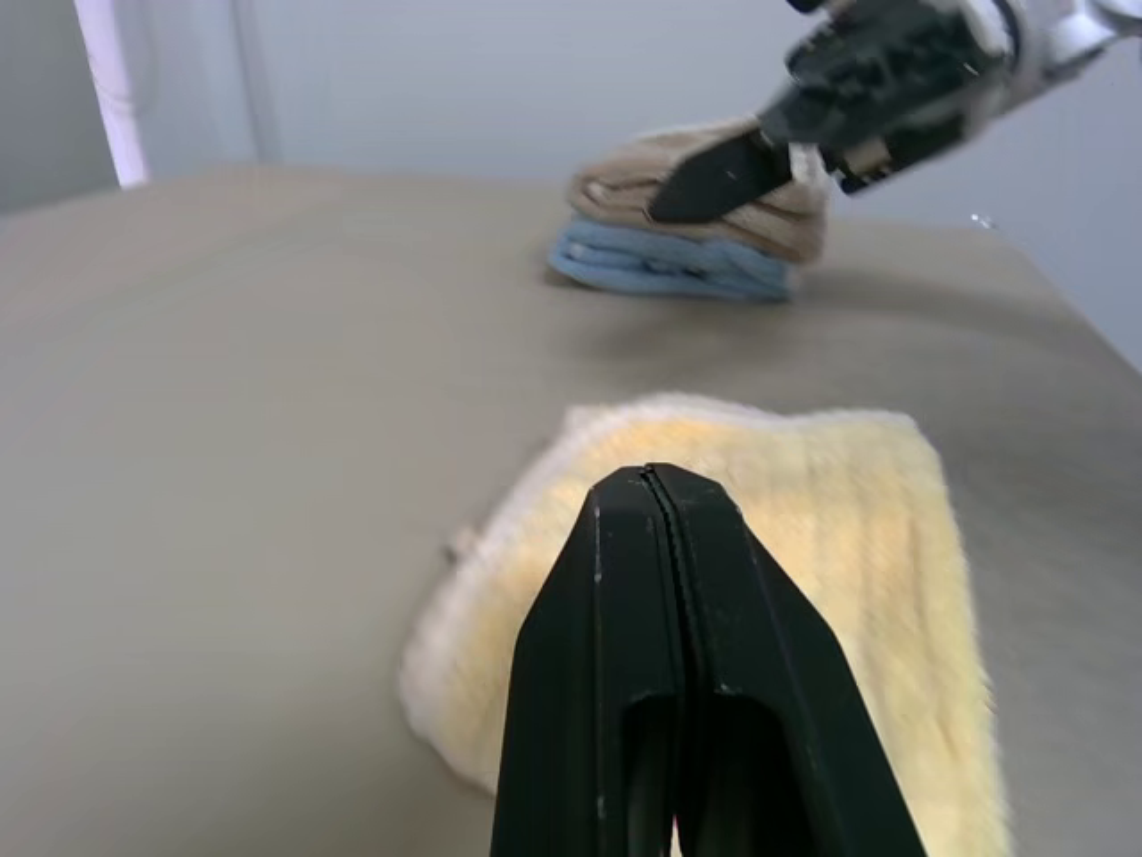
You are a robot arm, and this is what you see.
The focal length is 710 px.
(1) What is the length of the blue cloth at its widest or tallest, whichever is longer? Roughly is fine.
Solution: approx. 138 millimeters
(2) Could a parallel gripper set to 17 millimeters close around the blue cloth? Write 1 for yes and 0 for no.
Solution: 0
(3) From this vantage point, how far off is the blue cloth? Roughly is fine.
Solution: approx. 412 millimeters
